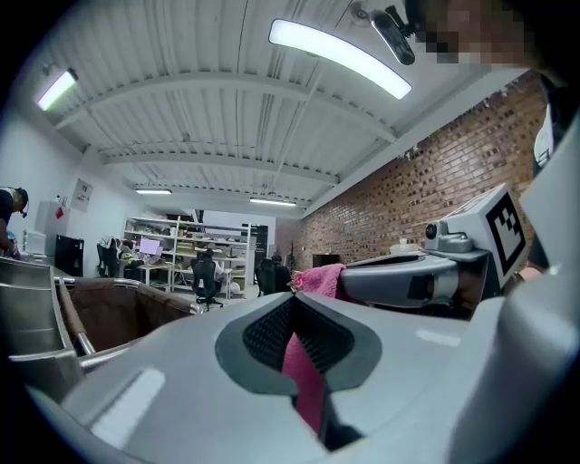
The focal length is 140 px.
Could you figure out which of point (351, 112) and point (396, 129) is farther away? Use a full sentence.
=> Of point (351, 112) and point (396, 129), the one farther from the camera is point (396, 129).
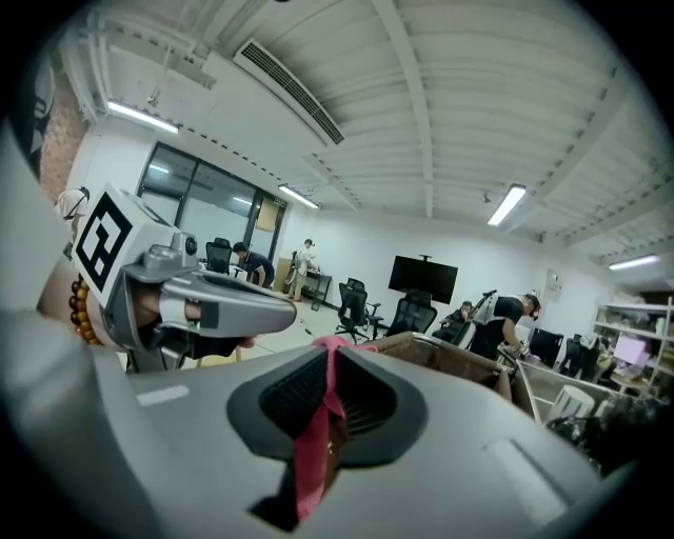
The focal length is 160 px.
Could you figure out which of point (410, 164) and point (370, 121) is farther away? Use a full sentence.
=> Of point (410, 164) and point (370, 121), the one farther from the camera is point (410, 164).
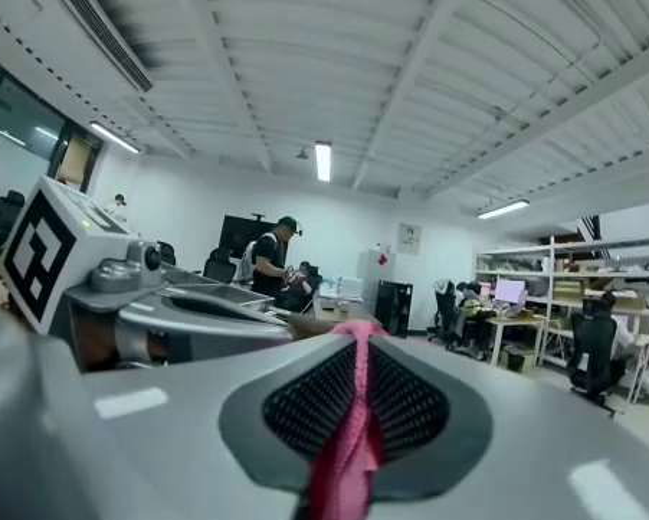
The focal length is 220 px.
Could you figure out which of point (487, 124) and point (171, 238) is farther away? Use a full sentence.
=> Of point (487, 124) and point (171, 238), the one farther from the camera is point (171, 238).
